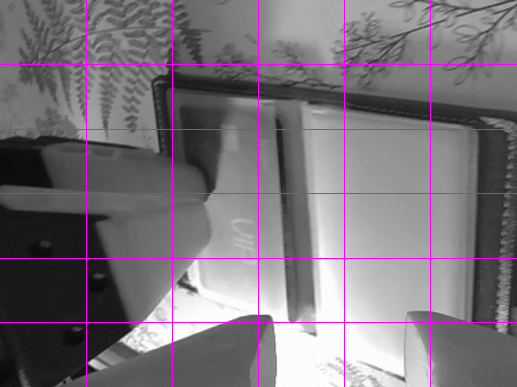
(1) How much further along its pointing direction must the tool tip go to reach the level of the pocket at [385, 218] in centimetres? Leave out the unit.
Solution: 7.9
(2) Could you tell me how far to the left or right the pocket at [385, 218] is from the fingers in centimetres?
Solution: 1.6 right
